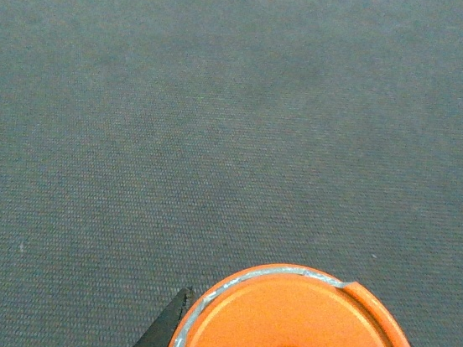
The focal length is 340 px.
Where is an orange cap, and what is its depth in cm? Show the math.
Location: (281, 331)
Edge pixels: (176, 331), (401, 331)
Size in the image = 401 - 176 = 225 px
Physical size ≈ 4.5 cm
Depth = focal length · physical size / size in the image = 340 · 4.5 / 225 = 6.8 cm
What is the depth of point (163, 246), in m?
0.169
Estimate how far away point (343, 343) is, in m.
0.064
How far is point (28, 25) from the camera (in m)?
0.277
